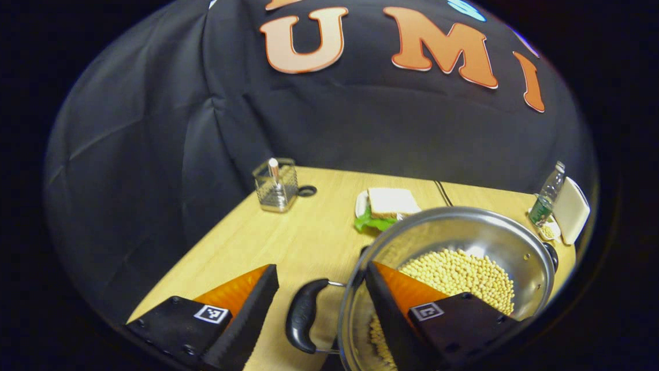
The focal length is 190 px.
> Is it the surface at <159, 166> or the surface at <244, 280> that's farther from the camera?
Farther: the surface at <159, 166>
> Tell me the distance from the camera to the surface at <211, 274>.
Depth: 30.2 centimetres.
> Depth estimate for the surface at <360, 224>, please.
Roughly 43.0 centimetres.
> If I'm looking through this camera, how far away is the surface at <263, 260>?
Looks like 35.7 centimetres.
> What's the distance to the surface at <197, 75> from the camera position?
Approximately 43.6 centimetres.
